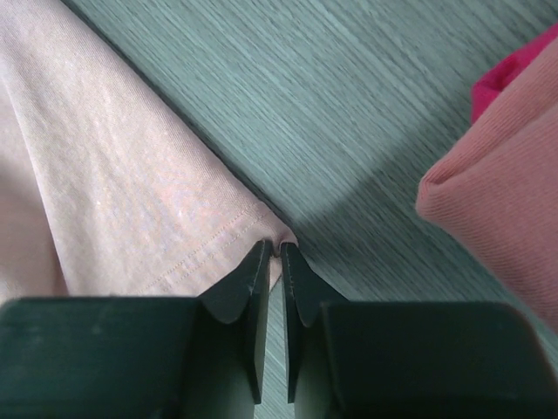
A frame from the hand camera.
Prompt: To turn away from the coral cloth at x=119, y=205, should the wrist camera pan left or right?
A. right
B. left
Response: A

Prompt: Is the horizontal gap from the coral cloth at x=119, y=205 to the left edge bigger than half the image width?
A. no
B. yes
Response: A

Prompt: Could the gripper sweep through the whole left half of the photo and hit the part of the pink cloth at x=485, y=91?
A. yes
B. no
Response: B

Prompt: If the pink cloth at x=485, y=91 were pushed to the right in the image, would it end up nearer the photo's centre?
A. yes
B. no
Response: B

